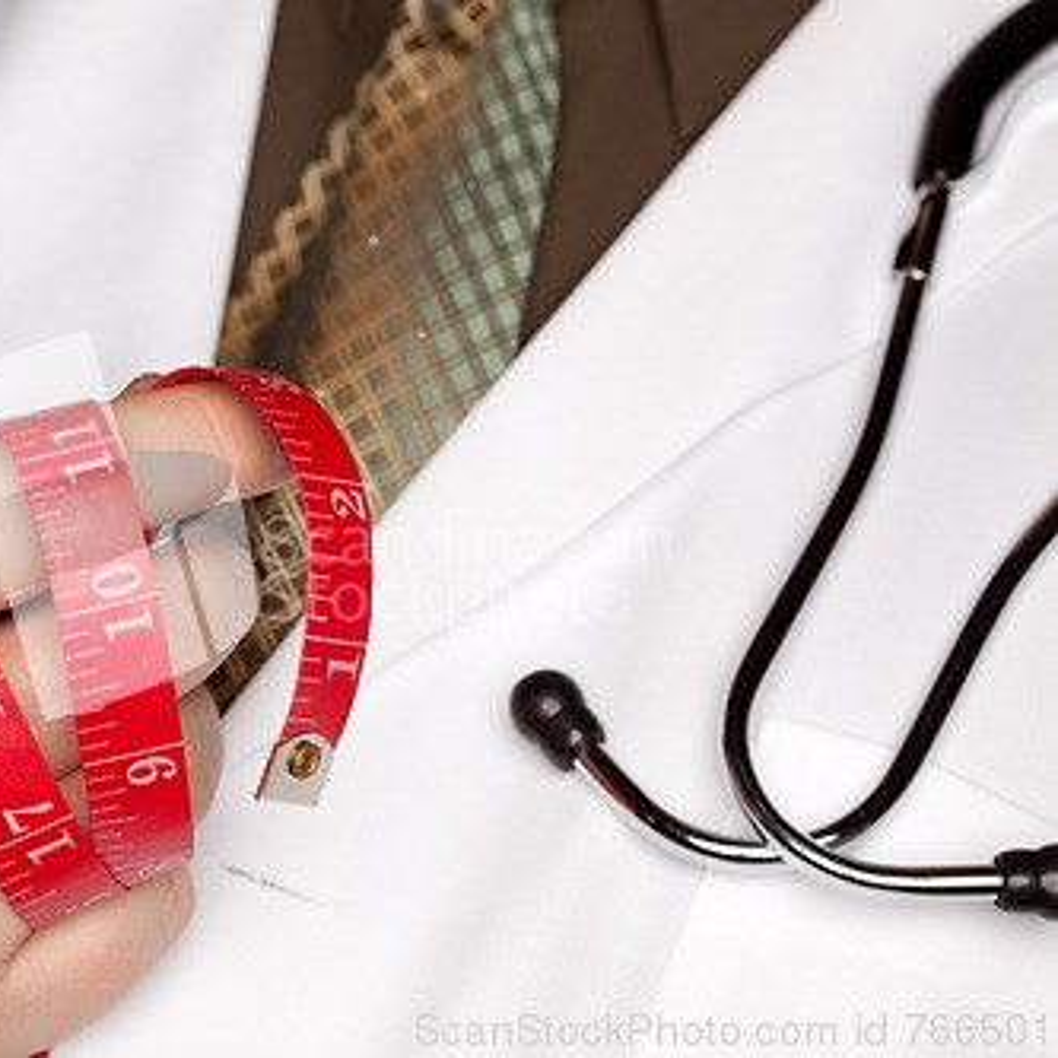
Width-wise, the stethoscope earpiece at (554, 716) comes in at 1.2 cm.
By my estimate, the red measuring tape is 42.4 cm from the camera.
The camera is separated from the stethoscope earpiece at (554, 716) by 49.2 cm.
